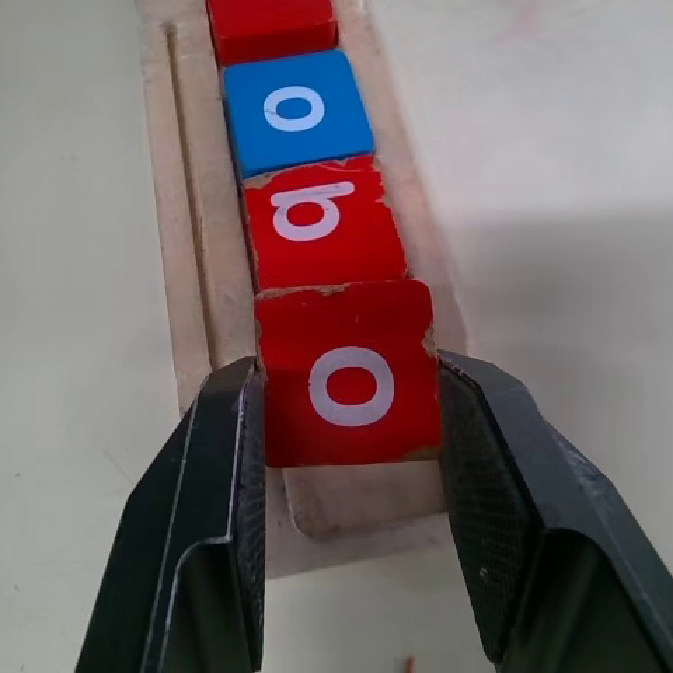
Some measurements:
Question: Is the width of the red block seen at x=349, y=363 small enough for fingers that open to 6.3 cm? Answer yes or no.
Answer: yes

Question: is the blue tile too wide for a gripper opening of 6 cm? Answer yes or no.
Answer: no

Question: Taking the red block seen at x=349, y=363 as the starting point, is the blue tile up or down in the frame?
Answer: up

